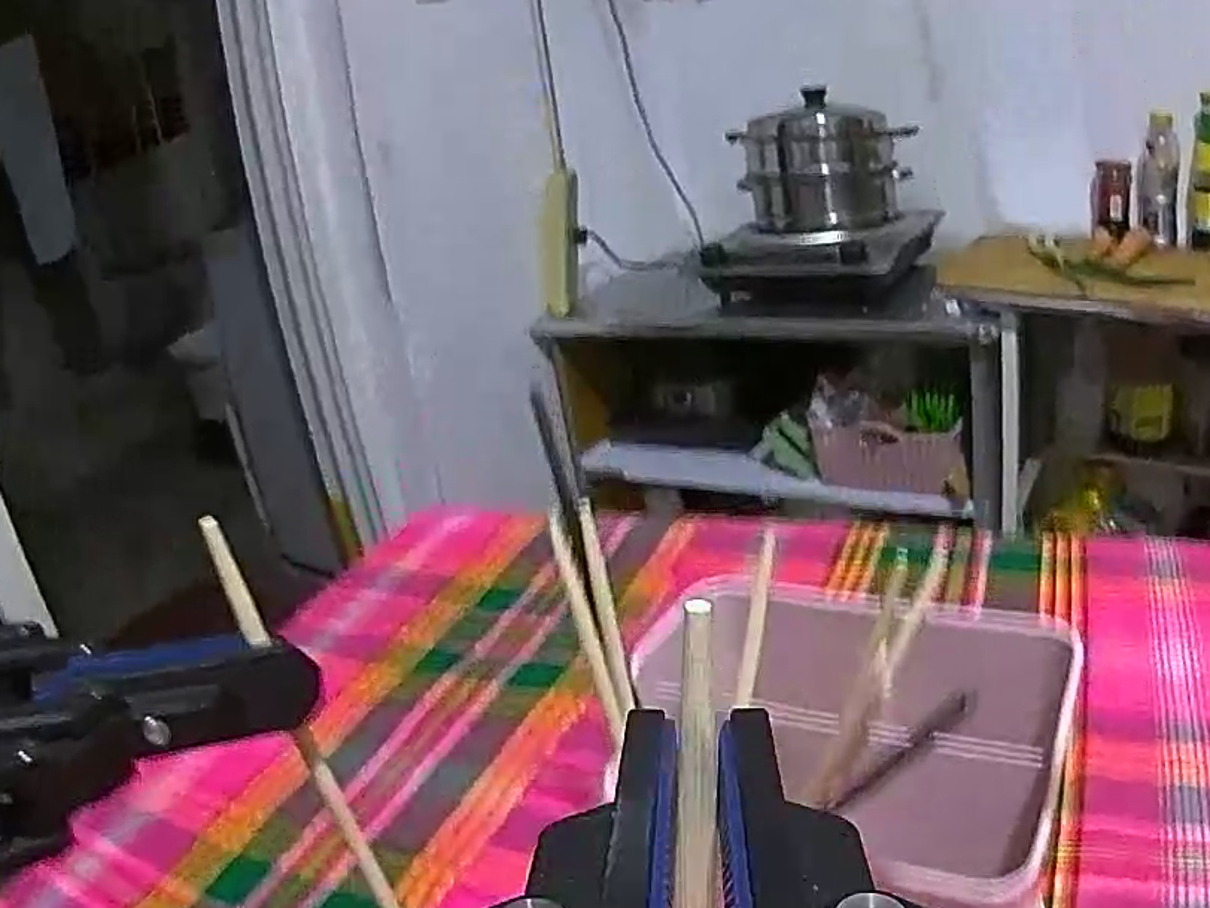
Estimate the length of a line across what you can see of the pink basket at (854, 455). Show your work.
Physical size ~ 22.3 cm
Edges: (815, 456), (965, 462)
Size in the image = sqrt((965 - 815)**2 + (462 - 456)**2) = 150 px
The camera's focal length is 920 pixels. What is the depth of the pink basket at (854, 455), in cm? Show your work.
Depth = focal length * physical size / size in the image = 920 * 22.3 / 150 = 136.8 cm
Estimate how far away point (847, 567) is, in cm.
61.8
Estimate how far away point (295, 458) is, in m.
1.879
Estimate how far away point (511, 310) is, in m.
1.409
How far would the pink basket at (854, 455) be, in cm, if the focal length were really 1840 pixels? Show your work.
Depth = focal length * physical size / size in the image = 1840 * 22.3 / 150 = 273.5 cm
